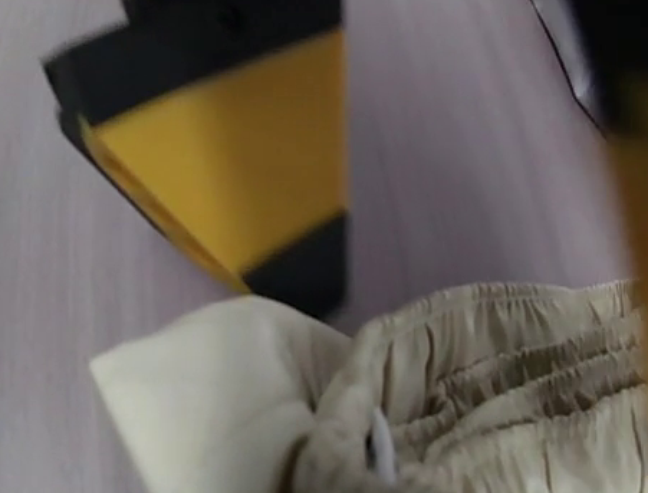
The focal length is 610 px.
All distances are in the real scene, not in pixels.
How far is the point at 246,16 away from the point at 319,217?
44 mm

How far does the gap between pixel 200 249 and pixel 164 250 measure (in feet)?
0.178

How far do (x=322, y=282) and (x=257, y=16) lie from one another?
57 mm

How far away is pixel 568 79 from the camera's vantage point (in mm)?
311

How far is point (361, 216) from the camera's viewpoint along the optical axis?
0.200m

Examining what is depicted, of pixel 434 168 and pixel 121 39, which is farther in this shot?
pixel 434 168

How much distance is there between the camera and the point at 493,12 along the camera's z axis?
1.011 feet

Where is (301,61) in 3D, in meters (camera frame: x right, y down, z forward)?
(-0.005, -0.037, 0.116)

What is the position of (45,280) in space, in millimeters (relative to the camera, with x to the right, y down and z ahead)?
(-74, 7, 147)

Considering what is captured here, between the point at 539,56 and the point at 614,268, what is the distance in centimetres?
12.7

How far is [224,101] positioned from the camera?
10.9 cm

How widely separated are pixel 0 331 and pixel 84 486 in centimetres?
4.4

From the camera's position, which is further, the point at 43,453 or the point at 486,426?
the point at 486,426

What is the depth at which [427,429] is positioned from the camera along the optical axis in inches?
5.70

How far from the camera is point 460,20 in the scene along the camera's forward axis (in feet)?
0.939

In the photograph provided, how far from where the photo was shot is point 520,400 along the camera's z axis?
0.153 metres

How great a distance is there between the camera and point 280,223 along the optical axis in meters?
0.121

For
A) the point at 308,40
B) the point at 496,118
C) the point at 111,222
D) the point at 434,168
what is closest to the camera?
the point at 308,40

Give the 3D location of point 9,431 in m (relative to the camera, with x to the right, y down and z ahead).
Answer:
(-0.077, 0.042, 0.126)

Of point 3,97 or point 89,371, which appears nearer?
point 89,371

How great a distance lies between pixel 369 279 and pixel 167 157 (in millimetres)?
100

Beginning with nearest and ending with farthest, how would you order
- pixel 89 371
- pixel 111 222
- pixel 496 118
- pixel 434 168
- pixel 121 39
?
pixel 121 39 → pixel 89 371 → pixel 111 222 → pixel 434 168 → pixel 496 118

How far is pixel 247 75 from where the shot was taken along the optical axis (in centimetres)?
11.0
